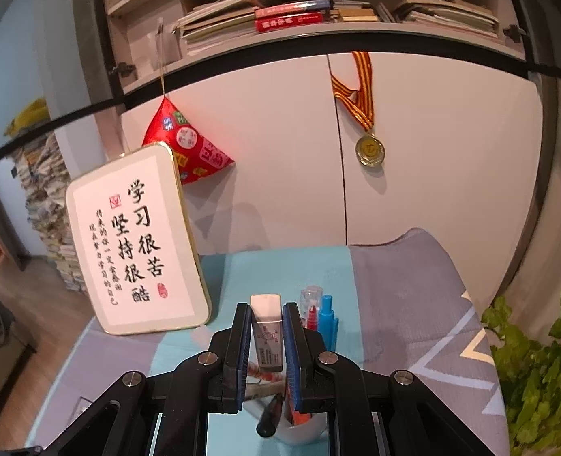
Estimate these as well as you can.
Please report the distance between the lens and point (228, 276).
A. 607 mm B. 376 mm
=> B
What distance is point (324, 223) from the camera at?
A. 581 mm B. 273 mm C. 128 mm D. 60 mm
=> A
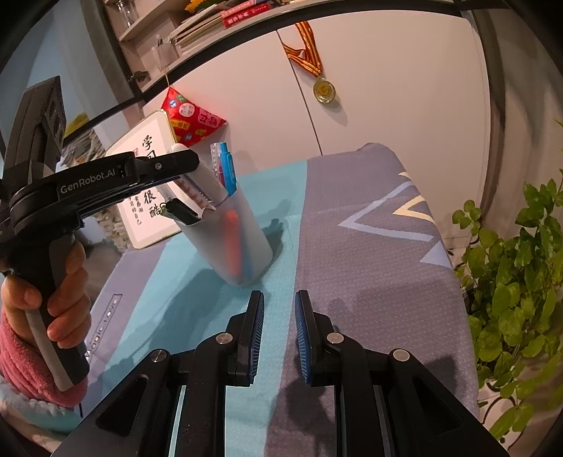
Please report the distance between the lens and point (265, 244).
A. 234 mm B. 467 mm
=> A
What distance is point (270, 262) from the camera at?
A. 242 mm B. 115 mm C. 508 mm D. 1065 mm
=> A
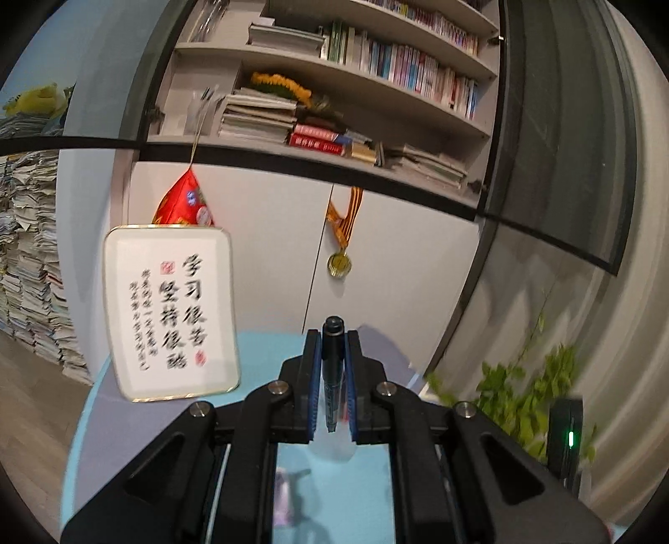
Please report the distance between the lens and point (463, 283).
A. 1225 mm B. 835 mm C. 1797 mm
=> B
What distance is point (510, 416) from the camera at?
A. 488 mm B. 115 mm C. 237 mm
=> A
